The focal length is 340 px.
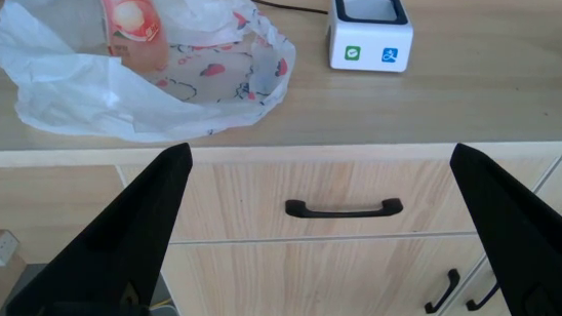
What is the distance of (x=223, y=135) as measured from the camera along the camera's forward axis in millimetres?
322

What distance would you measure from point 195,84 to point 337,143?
0.180 metres

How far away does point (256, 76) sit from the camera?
0.381m

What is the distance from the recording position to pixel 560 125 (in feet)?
1.139

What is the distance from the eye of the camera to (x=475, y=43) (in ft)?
1.628

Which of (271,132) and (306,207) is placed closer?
(271,132)

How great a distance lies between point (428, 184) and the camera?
35.5cm

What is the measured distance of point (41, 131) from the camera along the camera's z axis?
1.078ft

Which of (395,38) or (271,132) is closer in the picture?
(271,132)

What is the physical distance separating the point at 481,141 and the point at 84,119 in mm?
356

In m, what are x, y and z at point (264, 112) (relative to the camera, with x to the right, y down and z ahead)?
(-0.015, -0.042, 0.321)

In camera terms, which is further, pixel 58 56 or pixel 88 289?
pixel 58 56

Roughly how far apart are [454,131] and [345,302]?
0.335 metres

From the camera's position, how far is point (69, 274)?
0.072 meters

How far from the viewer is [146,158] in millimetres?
319

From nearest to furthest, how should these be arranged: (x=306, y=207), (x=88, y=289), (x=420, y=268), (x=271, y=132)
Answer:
(x=88, y=289), (x=271, y=132), (x=306, y=207), (x=420, y=268)

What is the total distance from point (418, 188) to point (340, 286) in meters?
0.221

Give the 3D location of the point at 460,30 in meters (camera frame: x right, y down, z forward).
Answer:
(0.290, -0.205, 0.531)

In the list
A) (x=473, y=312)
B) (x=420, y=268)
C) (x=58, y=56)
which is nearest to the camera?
(x=58, y=56)

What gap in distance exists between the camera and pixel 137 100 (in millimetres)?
256

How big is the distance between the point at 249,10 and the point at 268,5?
0.604 feet

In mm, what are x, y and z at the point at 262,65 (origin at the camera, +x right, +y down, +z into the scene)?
(-21, -108, 404)

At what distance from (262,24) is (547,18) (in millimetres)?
529
